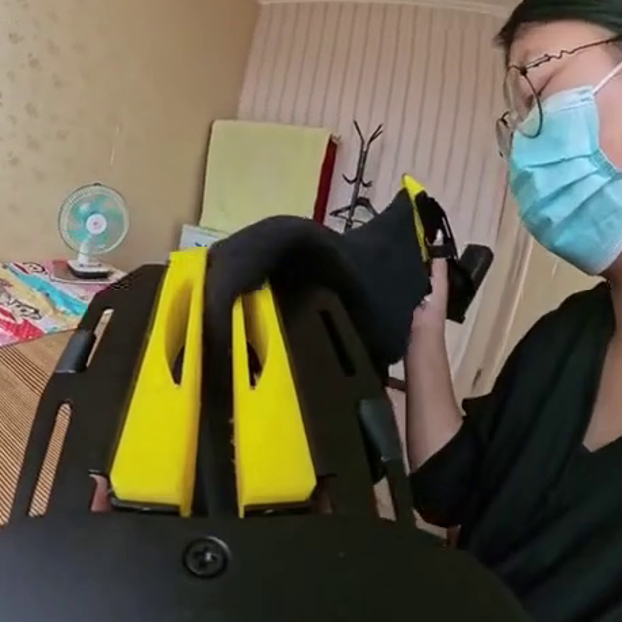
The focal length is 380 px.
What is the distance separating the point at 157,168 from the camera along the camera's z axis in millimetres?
2520

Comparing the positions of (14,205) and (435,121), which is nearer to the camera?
(14,205)

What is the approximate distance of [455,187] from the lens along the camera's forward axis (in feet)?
9.397

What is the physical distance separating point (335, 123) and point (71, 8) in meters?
2.189

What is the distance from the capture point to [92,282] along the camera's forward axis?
1816 mm

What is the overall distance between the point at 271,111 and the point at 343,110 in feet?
2.131

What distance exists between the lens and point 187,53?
7.814ft

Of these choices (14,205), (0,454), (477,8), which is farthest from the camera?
(477,8)

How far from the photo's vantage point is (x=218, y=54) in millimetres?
2694

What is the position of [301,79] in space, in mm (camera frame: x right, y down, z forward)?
(-8, -2007, 2989)

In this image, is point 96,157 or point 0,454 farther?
point 96,157

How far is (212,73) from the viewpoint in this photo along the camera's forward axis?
8.873 feet

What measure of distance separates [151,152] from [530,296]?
2.540 meters

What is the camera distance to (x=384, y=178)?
295.5 cm

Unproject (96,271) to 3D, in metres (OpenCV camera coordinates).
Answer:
(-1.197, -0.202, 1.925)

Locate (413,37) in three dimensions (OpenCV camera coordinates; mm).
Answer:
(996, -2242, 2721)

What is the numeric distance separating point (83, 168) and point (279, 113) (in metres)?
1.836

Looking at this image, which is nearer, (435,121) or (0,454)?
(0,454)

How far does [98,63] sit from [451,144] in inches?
103.62

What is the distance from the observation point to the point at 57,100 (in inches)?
63.05

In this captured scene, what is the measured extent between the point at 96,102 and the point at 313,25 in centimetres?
217.9

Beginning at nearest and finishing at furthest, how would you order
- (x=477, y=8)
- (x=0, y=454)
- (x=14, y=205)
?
1. (x=0, y=454)
2. (x=14, y=205)
3. (x=477, y=8)

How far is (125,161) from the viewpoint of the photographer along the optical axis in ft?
7.300
